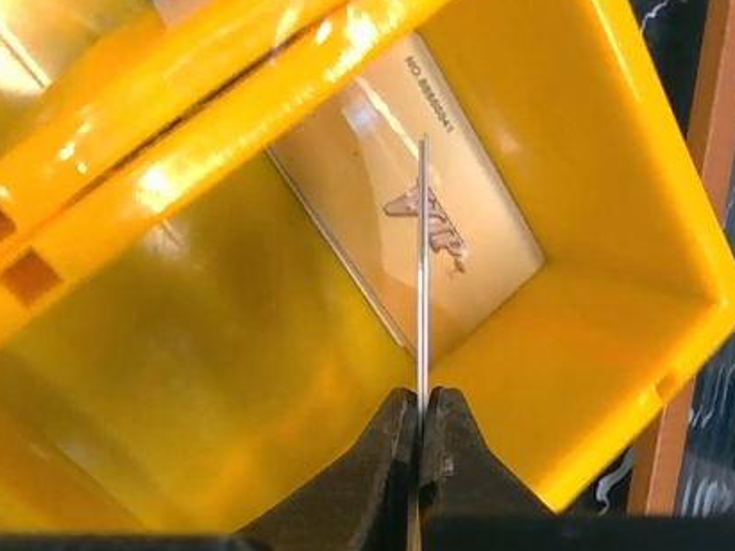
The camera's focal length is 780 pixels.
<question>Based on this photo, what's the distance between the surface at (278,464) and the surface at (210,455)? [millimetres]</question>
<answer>20 millimetres</answer>
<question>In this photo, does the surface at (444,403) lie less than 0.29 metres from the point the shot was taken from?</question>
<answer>yep</answer>
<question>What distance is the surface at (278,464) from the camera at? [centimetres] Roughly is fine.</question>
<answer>23 centimetres</answer>
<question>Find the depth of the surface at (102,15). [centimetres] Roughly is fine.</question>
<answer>19 centimetres</answer>
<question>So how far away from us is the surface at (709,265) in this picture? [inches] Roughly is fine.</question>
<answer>7 inches</answer>
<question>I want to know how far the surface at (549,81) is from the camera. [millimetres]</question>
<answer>184 millimetres</answer>
